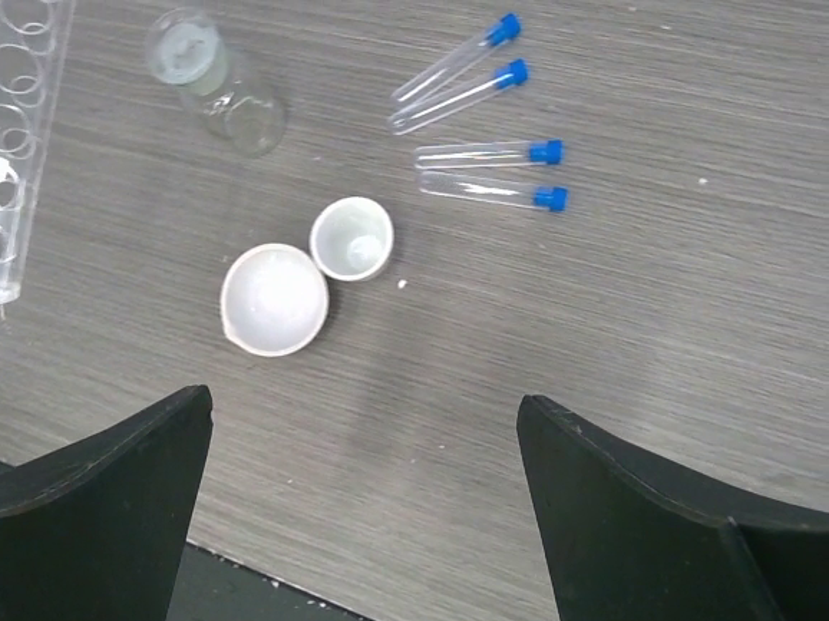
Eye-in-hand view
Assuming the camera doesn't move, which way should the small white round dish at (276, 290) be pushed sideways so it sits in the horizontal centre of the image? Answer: right
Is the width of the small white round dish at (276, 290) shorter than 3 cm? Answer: Nope.
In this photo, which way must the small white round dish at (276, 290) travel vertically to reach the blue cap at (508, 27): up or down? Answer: up
